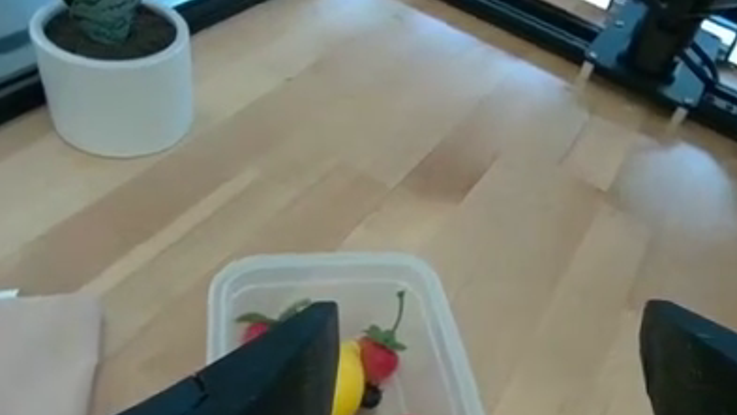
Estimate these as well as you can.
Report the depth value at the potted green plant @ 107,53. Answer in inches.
15.5 inches.
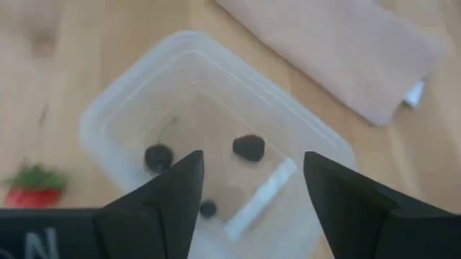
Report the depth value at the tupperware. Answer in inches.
8.5 inches.
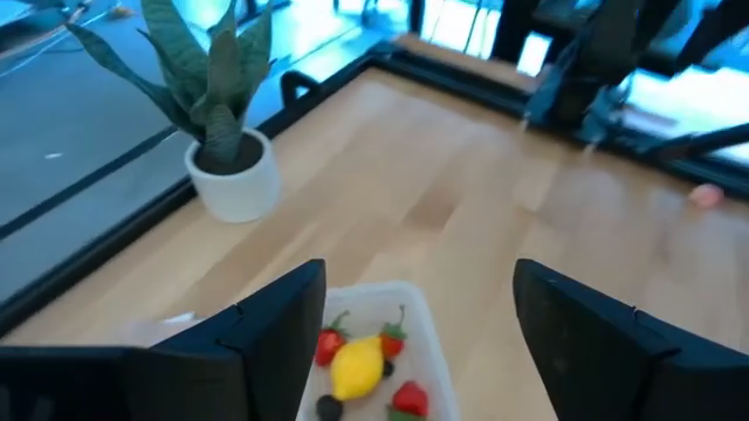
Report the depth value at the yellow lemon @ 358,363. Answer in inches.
12.8 inches.
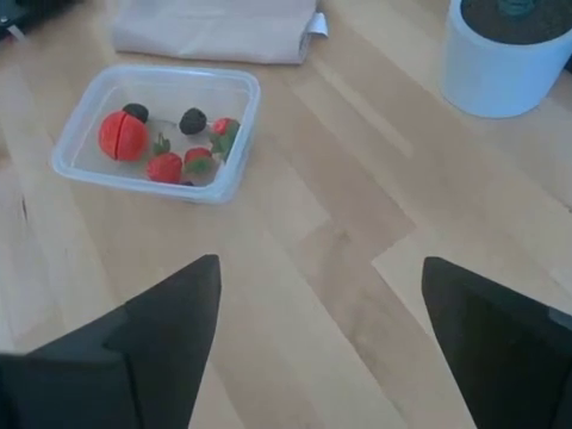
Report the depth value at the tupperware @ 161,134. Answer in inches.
14.1 inches.
